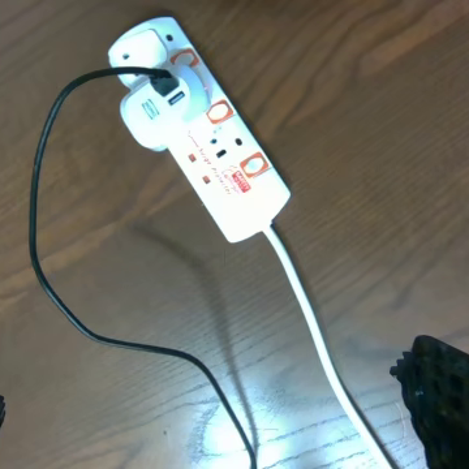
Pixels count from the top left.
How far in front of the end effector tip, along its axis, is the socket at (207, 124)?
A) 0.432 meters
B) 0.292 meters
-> B
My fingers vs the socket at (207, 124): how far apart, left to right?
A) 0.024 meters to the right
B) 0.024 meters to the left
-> A
